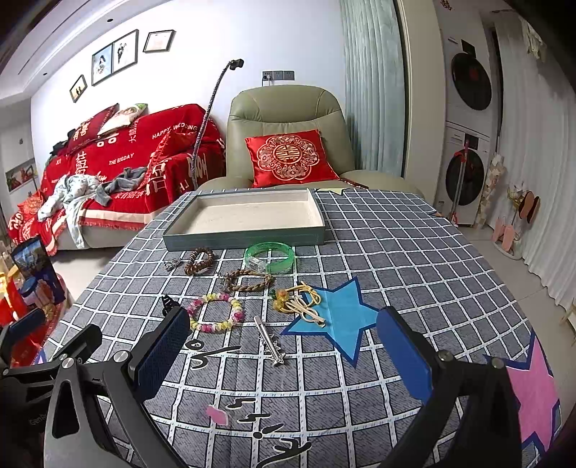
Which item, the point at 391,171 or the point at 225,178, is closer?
the point at 225,178

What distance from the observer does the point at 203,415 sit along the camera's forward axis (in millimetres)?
146

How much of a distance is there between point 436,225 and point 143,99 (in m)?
2.327

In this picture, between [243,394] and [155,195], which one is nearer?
[243,394]

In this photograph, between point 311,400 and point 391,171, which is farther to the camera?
point 391,171

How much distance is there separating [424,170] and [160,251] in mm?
1317

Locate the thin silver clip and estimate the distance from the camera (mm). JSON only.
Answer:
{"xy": [271, 344], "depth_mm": 213}

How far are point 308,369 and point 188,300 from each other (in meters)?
0.179

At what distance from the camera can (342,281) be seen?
298 millimetres

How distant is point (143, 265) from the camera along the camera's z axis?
1.145ft

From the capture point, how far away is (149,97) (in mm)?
1409

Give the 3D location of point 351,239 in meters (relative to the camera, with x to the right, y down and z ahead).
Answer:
(0.126, -0.012, 0.390)

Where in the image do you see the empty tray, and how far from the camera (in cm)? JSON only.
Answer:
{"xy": [244, 237], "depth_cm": 36.2}

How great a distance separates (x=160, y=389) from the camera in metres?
0.162

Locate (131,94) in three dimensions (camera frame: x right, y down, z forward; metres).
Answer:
(-1.430, -1.442, 1.365)

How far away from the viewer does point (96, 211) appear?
1.019 meters

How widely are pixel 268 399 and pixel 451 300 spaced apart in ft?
0.900

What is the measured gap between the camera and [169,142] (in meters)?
1.012

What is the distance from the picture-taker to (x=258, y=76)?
140.5 cm
